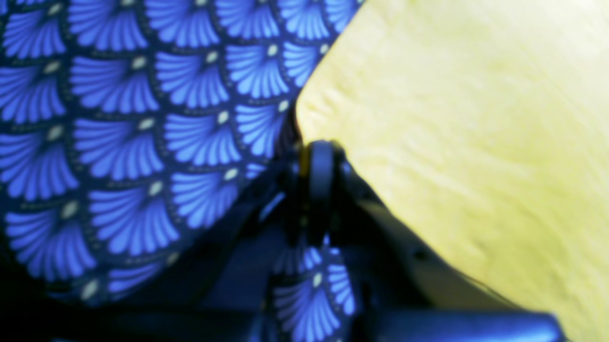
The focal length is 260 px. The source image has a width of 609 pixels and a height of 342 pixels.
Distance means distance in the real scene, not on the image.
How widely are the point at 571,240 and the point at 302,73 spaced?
0.183 m

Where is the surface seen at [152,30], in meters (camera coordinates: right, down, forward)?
(-0.061, -0.055, 0.099)

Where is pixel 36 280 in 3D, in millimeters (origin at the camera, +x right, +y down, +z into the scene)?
(-90, 35, 83)

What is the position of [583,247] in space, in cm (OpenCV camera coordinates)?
(16.2, 4.4, 15.0)

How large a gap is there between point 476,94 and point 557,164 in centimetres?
6.8

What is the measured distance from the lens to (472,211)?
0.132 m

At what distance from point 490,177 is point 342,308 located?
110 mm

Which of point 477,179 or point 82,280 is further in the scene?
point 477,179

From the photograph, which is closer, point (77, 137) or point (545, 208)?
point (77, 137)

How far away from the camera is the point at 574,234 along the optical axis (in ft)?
0.495

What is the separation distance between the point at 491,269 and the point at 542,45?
0.485 feet

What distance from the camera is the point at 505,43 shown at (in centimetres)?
15.7

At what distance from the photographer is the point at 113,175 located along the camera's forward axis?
93 millimetres

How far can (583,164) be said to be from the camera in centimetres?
15.9

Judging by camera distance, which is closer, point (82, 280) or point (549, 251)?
point (82, 280)

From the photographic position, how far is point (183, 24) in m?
0.102

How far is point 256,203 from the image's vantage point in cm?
8.2

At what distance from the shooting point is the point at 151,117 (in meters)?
0.100

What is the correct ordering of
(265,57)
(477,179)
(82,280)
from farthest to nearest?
(477,179)
(265,57)
(82,280)

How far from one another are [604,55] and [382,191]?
0.689 feet

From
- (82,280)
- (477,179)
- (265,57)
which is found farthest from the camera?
(477,179)

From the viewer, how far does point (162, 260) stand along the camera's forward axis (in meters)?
0.094

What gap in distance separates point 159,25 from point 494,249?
192mm
